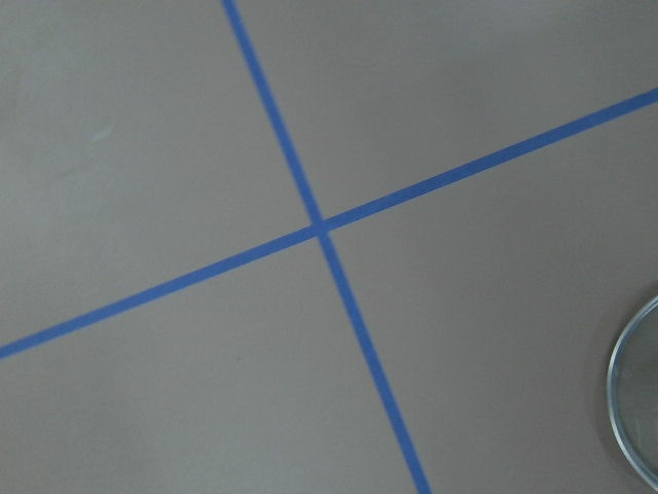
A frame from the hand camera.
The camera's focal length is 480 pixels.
Estimate the true distance between the surface at (283, 85) and the surface at (26, 453). [centimeters] Write numbers in words.
Answer: thirty-eight centimetres
the depth at the surface at (549, 320) in centimeters? Write numbers in words.
Answer: thirty-six centimetres
From the camera's point of view, is the surface at (162, 263) more than 20 centimetres away? Answer yes or no.
Answer: yes
Measure how far the surface at (301, 104) and the surface at (452, 43) are from each other. [centimeters] Write numbers in words.
Answer: thirteen centimetres
